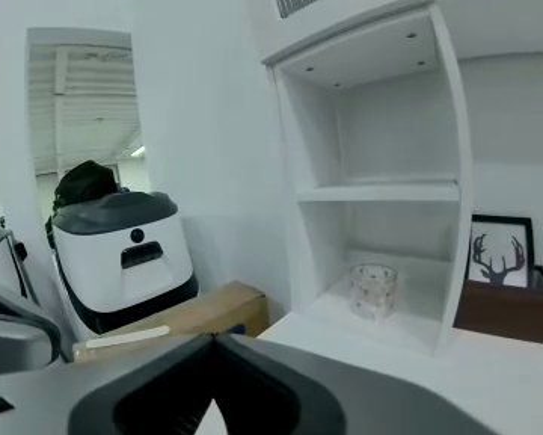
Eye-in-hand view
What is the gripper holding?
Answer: The gripper doesn't appear to be holding anything.
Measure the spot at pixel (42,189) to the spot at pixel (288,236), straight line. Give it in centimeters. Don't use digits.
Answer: Five hundred nine centimetres
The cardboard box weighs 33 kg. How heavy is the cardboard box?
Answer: 33 kg
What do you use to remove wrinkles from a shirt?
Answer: A clothes iron
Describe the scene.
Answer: A gripper points toward a white shelving unit with a patterned clear cup on its lower shelf. To the left are a cardboard box and a white appliance-like object with a dark grey top, near an opening in the wall. On the right is a framed picture of an antlered deer head.
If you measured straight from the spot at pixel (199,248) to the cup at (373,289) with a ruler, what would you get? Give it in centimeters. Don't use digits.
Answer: Ninety-three centimetres
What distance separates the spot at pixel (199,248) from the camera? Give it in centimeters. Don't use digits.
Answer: One hundred fourteen centimetres
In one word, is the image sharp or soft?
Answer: Soft
